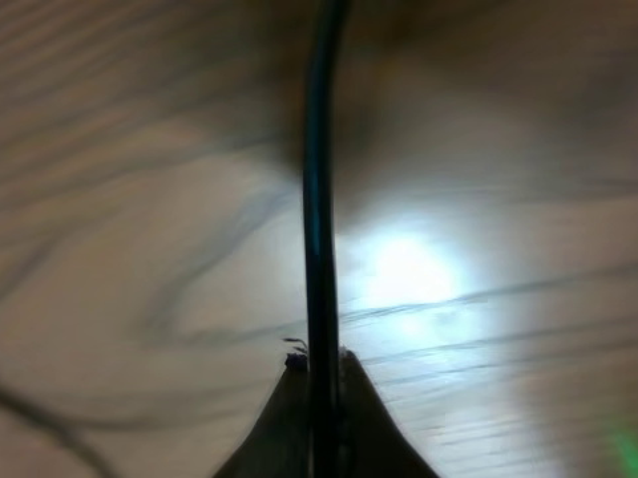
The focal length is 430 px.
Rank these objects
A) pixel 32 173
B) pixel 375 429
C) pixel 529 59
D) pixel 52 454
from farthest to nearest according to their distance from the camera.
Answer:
pixel 52 454, pixel 32 173, pixel 529 59, pixel 375 429

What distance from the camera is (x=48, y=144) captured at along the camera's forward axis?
0.128 m

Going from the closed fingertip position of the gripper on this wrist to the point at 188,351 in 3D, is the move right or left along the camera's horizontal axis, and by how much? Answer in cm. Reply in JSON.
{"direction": "left", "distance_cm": 4.7}

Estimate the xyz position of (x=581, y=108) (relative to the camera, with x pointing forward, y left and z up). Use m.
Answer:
(0.109, -0.066, 0.033)

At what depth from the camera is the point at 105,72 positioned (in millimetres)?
117

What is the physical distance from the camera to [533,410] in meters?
0.153

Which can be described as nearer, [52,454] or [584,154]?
[584,154]

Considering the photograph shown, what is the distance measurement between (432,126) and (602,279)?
0.231ft

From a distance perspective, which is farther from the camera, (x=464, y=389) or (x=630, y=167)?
(x=464, y=389)

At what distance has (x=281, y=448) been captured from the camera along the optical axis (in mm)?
60

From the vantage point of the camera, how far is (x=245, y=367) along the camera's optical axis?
15.8cm

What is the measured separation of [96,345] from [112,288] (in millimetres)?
29

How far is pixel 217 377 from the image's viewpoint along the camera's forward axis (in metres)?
0.162

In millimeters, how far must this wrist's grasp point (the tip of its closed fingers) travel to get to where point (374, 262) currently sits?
51

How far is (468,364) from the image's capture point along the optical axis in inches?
5.81

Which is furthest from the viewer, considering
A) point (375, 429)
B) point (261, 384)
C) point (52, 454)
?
point (52, 454)

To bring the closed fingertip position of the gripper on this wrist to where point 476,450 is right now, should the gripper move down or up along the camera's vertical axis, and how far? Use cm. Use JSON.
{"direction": "down", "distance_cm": 4.7}

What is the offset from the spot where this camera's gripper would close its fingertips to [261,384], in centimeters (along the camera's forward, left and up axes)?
(6.6, 2.0, -2.0)

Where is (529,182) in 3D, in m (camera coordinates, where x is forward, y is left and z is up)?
(0.118, -0.058, 0.016)

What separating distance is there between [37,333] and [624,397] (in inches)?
8.37

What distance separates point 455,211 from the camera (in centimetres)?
12.4

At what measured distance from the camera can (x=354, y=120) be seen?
4.56 inches

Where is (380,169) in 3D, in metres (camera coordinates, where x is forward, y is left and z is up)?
(0.121, -0.017, 0.020)

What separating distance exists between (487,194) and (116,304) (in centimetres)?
12.8

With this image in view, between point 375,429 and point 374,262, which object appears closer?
point 375,429

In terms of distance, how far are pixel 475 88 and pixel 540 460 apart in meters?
0.141

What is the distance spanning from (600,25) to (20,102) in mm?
155
